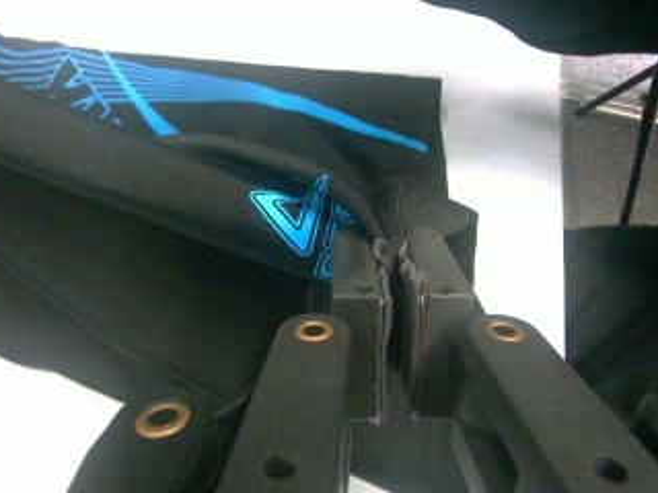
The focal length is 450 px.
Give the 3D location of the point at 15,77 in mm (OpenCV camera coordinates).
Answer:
(-205, -111, 296)

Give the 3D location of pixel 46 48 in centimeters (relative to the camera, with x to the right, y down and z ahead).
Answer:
(-19.1, -13.4, 30.6)

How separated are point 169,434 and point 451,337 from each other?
4.8cm

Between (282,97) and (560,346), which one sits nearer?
(560,346)

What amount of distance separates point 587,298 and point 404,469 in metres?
0.167

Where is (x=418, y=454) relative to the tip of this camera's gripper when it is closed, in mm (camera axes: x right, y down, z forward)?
(24, 79, 70)

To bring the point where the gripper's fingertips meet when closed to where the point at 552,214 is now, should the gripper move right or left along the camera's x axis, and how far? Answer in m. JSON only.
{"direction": "right", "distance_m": 0.114}

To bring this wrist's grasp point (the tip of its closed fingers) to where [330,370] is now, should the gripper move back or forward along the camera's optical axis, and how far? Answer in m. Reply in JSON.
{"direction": "back", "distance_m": 0.049}

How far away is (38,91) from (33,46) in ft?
0.132

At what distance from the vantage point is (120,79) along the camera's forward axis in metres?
0.297

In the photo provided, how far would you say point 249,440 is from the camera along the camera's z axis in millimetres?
52

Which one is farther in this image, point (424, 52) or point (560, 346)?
point (424, 52)

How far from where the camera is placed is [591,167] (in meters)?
1.012

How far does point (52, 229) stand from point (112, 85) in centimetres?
11.5

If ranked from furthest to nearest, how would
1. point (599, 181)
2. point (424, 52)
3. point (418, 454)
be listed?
point (599, 181), point (424, 52), point (418, 454)

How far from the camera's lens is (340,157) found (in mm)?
261

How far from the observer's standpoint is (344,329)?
0.243 ft

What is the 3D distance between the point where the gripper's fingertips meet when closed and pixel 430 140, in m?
0.178

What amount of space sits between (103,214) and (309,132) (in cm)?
12.2

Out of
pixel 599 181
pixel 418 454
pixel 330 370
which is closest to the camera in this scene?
pixel 330 370

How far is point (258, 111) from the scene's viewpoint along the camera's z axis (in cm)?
27.7

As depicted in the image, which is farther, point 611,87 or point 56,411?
point 611,87

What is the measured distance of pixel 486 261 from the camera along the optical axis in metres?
0.236

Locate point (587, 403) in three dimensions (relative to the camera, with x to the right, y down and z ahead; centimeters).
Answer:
(3.3, 2.0, 5.5)

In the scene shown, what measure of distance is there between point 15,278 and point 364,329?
0.708 feet

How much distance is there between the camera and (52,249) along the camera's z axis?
0.229m

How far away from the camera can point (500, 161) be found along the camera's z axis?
10.48 inches
